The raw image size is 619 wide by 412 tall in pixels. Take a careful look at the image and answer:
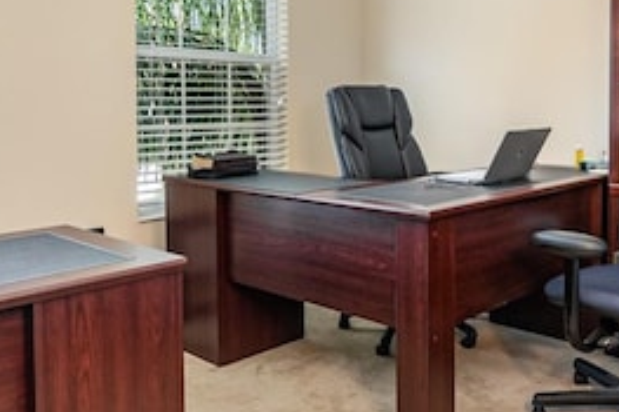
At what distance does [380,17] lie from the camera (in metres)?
4.28

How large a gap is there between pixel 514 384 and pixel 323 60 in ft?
7.73

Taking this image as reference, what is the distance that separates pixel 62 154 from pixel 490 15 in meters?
2.34

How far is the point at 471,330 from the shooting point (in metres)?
3.17

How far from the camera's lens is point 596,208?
2907 millimetres

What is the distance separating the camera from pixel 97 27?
3.27 meters

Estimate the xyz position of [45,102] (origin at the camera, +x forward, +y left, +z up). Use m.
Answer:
(3.17, 1.17, 0.49)

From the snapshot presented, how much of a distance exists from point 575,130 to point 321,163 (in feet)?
5.36

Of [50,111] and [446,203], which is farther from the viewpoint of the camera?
[50,111]

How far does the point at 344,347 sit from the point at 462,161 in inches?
55.4

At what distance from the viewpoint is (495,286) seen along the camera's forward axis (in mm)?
2413

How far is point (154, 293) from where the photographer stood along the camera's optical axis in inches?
57.3

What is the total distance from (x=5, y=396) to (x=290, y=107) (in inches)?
117

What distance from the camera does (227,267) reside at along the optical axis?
9.77 ft

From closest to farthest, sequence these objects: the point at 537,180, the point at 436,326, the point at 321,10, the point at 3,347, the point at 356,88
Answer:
the point at 3,347 → the point at 436,326 → the point at 537,180 → the point at 356,88 → the point at 321,10

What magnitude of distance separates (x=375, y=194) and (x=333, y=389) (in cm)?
80

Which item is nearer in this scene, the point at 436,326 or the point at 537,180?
the point at 436,326

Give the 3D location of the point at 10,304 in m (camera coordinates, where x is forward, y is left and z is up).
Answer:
(1.29, 0.51, -0.16)

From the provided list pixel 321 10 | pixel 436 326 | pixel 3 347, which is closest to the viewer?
pixel 3 347

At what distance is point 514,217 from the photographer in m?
2.46

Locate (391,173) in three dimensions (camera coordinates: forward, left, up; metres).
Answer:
(3.33, -0.43, 0.17)

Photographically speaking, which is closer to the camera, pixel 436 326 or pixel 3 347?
pixel 3 347

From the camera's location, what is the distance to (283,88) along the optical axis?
13.3 ft
